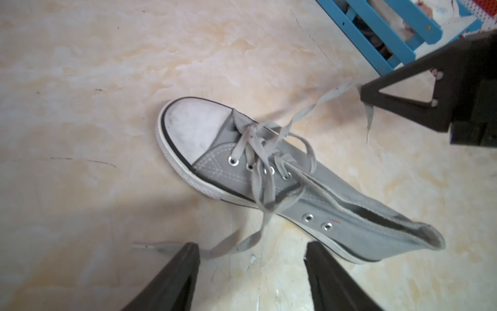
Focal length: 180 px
Input: If a robot cleared objects in order of distance from the camera, farthest first, would the crib at (432, 36) be cleared before the shoe at (230, 154)?
A: no
B: yes
Output: B
Input: With +z pointing forward from the camera, does the crib at (432, 36) have the lesser z coordinate compared with the shoe at (230, 154)?
A: yes
B: no
Output: B
Input: Would telling the robot to swing its gripper rightward in the camera frame send it away from it or toward it, with respect to the crib at (432, 36)?
A: away from it
B: toward it
Output: B
Input: To crop this photo so the shoe at (230, 154) is cut out but the crib at (432, 36) stays in, which side should be trimmed: left or right?
A: left
B: right
Output: A
